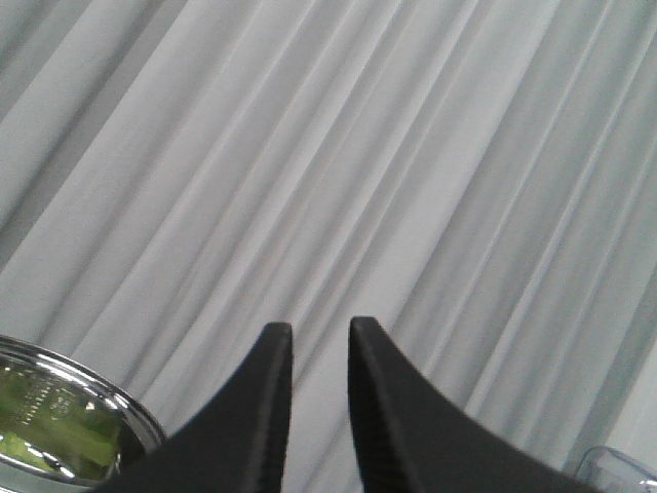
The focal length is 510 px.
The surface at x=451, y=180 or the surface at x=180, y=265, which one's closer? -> The surface at x=180, y=265 and the surface at x=451, y=180 differ in depth, and the closer of them is the surface at x=180, y=265.
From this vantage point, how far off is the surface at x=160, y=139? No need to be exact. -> The camera sees the surface at x=160, y=139 at a depth of 0.81 m.
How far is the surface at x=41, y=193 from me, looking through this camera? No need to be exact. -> The camera sees the surface at x=41, y=193 at a depth of 0.75 m.
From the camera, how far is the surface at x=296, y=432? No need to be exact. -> As far as I can tell, the surface at x=296, y=432 is 0.86 m from the camera.
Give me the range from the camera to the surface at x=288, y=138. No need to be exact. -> Seen from the camera, the surface at x=288, y=138 lies at a depth of 0.86 m.
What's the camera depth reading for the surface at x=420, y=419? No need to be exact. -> The distance between the lens and the surface at x=420, y=419 is 0.08 m.
